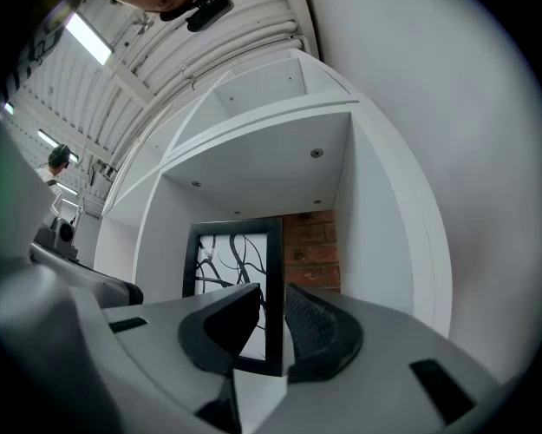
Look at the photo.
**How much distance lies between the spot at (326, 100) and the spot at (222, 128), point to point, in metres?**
0.117 m

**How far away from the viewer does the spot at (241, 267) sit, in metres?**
0.125 m

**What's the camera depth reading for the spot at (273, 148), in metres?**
0.133 m

